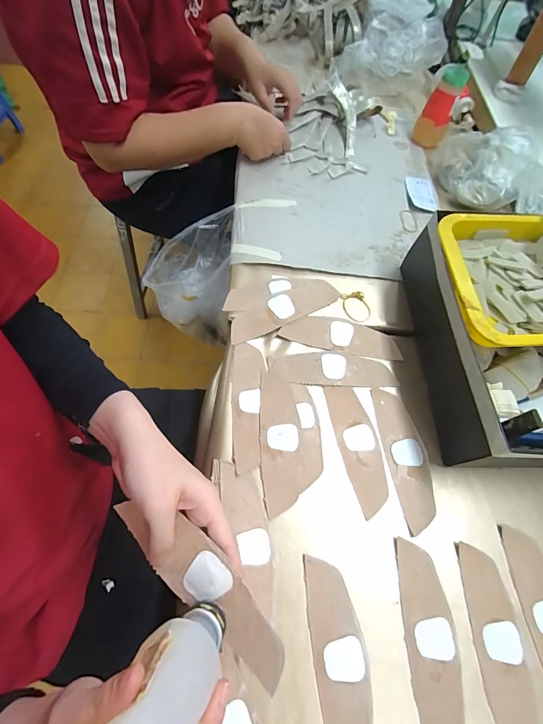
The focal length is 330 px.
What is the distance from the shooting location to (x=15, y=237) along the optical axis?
0.28 m

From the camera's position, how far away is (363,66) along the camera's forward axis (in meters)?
0.72

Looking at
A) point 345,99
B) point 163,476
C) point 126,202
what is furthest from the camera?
point 126,202

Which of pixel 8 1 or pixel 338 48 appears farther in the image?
pixel 338 48

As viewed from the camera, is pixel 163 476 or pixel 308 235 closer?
pixel 163 476

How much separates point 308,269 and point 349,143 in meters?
0.34

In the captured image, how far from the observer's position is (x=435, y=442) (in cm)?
43.1

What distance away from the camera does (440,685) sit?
31.9cm

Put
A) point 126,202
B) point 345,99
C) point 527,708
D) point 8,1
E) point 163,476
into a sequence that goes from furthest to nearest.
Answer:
point 126,202 > point 345,99 > point 8,1 > point 527,708 > point 163,476

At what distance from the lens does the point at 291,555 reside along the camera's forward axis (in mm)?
363

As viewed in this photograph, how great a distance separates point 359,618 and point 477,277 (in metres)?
0.43

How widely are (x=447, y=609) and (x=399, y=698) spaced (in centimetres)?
9.3

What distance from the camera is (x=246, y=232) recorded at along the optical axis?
0.55 m

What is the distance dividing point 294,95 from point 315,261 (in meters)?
0.37

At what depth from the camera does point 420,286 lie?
1.615 ft

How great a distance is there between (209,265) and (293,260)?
18.8 cm

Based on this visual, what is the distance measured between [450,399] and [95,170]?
2.641 feet

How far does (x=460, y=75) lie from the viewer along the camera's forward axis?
1.900ft

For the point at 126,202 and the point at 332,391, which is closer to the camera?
the point at 332,391

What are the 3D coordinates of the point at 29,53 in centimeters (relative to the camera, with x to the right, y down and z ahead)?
(-33.7, -42.9, 45.9)

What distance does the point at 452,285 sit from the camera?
16.17 inches

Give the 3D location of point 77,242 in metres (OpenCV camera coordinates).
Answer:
(-0.824, -0.506, 1.400)

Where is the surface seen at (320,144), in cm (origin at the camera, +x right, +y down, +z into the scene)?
(9.7, -43.3, 65.7)
